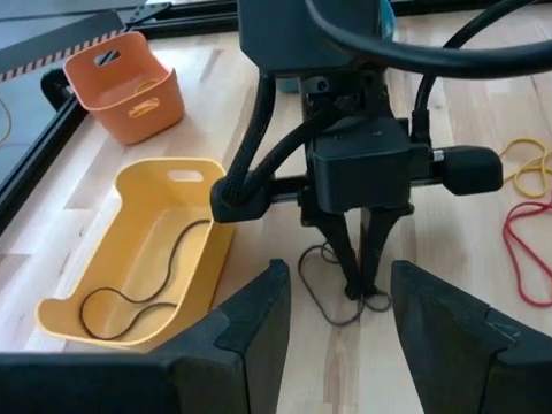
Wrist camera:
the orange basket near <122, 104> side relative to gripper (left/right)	left
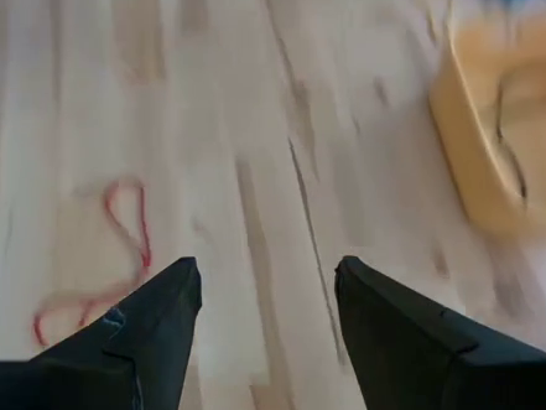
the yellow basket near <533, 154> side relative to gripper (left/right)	right
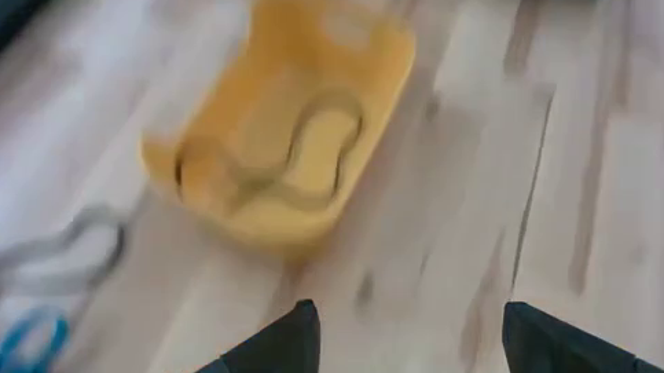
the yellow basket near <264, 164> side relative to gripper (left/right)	left
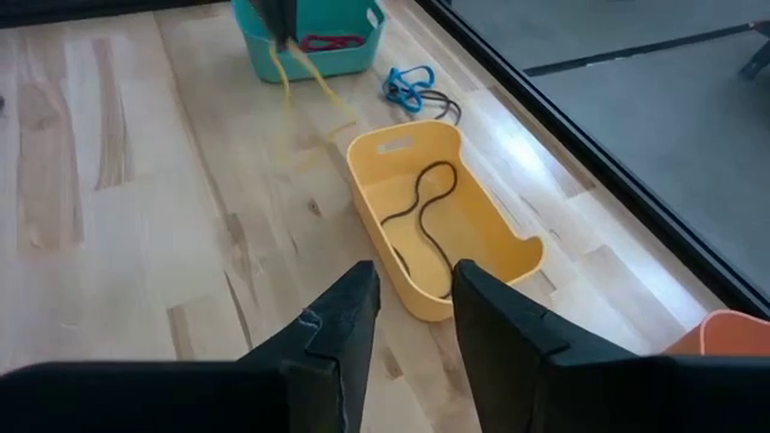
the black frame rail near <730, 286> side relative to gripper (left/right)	right
